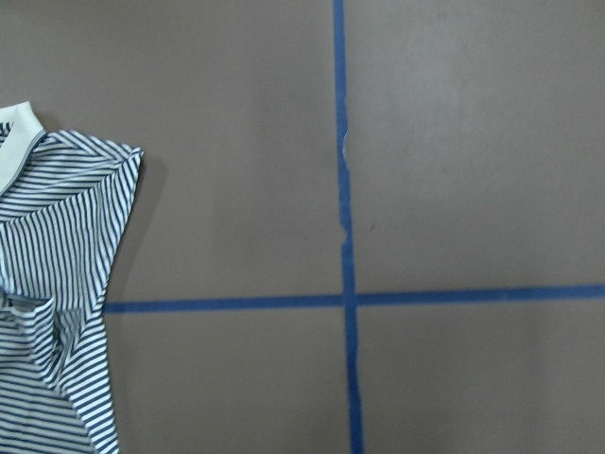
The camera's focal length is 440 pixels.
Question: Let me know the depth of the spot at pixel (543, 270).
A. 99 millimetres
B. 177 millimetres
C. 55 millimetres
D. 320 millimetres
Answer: D

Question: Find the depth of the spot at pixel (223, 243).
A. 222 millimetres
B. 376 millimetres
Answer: B

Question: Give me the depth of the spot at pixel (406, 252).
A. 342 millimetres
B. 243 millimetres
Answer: A

